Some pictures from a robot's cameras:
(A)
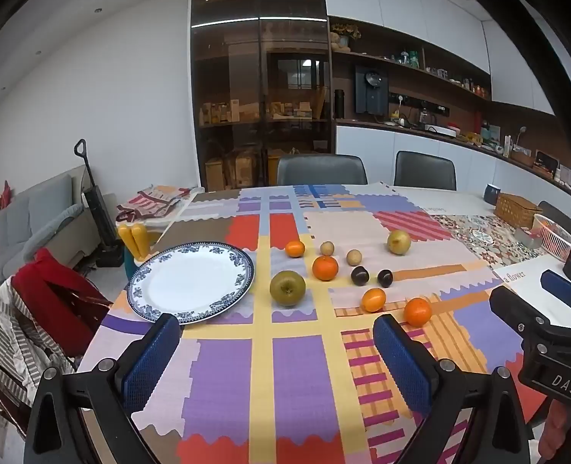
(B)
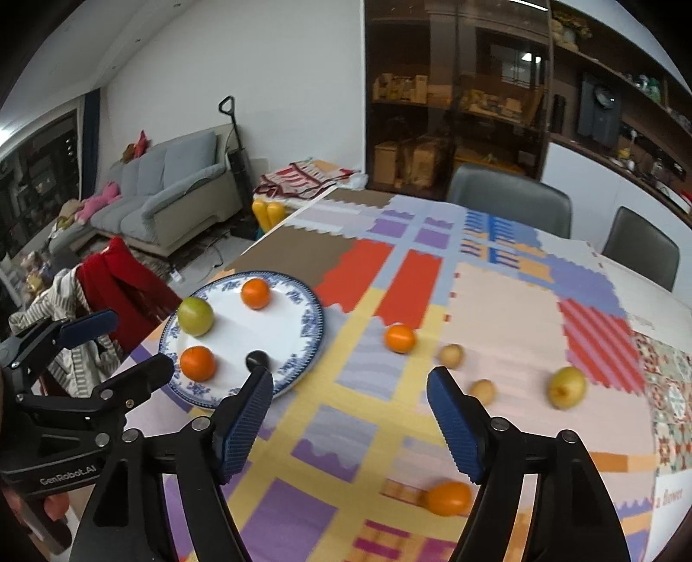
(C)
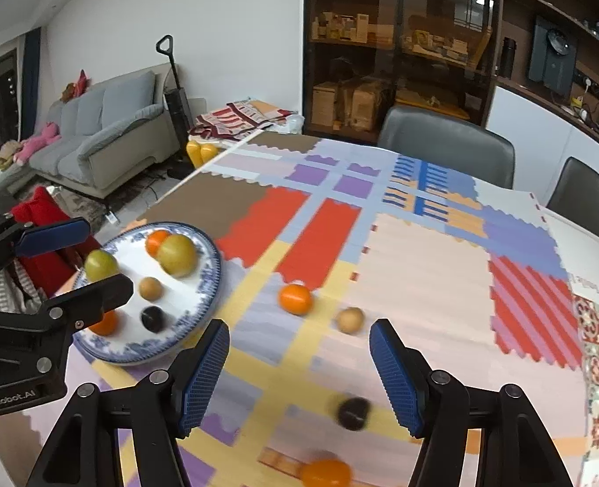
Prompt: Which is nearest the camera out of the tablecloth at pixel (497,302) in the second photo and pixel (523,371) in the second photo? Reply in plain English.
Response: When the tablecloth at pixel (497,302) in the second photo and pixel (523,371) in the second photo are compared by distance to the camera, the closer is pixel (523,371) in the second photo.

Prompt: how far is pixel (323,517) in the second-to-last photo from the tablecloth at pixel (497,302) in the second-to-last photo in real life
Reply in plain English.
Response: Going straight from the tablecloth at pixel (497,302) in the second-to-last photo to pixel (323,517) in the second-to-last photo covers 13.4 inches.

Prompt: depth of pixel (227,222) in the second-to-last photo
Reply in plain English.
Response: Pixel (227,222) in the second-to-last photo appears at a camera distance of 83.2 inches.

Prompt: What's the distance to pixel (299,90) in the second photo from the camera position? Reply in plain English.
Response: Pixel (299,90) in the second photo sits 50.9 inches from the camera.

